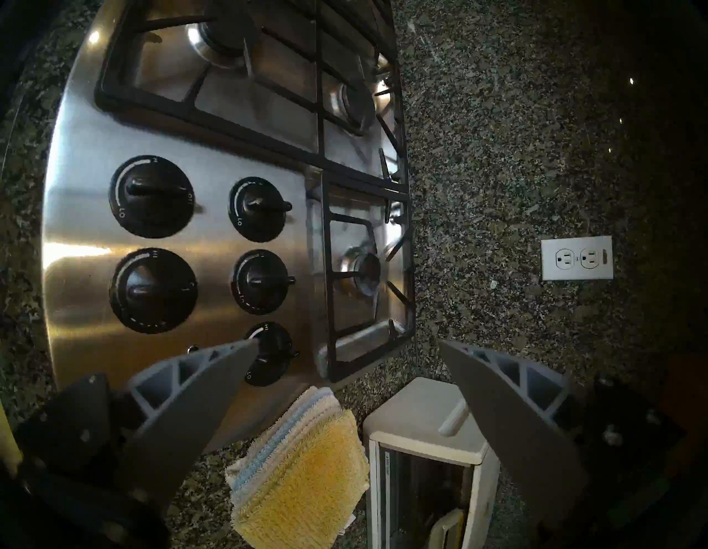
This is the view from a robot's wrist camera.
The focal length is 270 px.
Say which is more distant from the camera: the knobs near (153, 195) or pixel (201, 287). pixel (201, 287)
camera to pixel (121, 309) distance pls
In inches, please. 7.1 inches
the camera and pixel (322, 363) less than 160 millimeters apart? no
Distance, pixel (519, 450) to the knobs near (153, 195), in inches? 10.4 inches
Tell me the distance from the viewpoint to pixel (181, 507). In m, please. 0.205 meters
